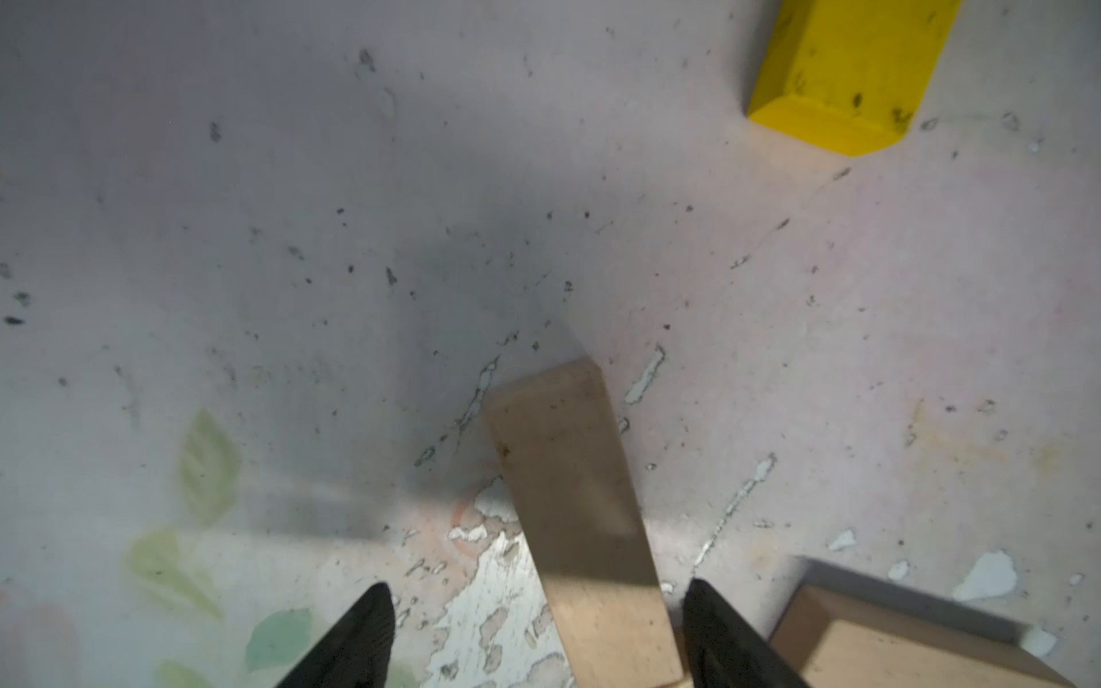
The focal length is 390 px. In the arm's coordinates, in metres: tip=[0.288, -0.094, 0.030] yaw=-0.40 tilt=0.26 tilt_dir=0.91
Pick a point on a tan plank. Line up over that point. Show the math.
Tan plank: at (578, 523)
Where the gripper would land: (537, 578)
Offset right in the image: about 0.010 m
Offset up in the image: about 0.014 m
Image right, in the arm's axes = (cos(yaw), sin(yaw)) = (cos(-0.40), sin(-0.40)) = (0.921, -0.389)
Image up, in the arm's axes = (-sin(yaw), cos(yaw)) = (0.389, 0.921)
Move = offset right * image right + offset up * image up = 0.010 * (0.921, -0.389) + 0.014 * (0.389, 0.921) = (0.015, 0.009) m
Goal = tip + move = (0.288, -0.094) + (0.015, 0.009) = (0.303, -0.085) m
Distance to move = sqrt(0.015^2 + 0.009^2) = 0.017 m
Lined up before the move (within 0.02 m)? 0.017 < 0.02, so yes
